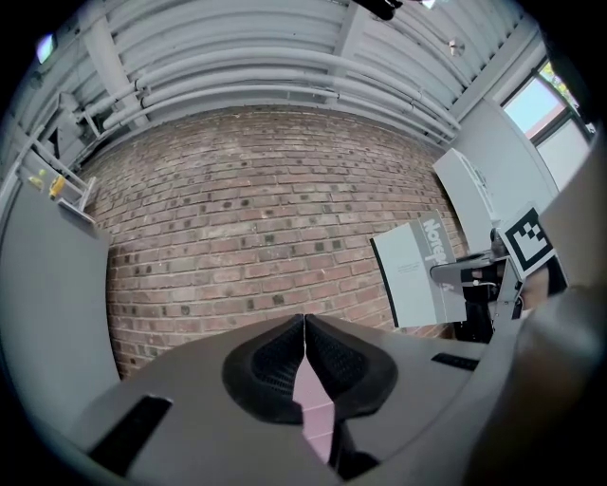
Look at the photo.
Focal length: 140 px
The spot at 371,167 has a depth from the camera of 81.6 centimeters.
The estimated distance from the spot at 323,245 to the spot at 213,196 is 53.9 centimeters.
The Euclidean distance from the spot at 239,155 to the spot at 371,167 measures 79.9 centimeters.
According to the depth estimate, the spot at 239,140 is 69.7 centimeters from the camera.
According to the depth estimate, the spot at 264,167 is 66.2 centimeters from the camera.
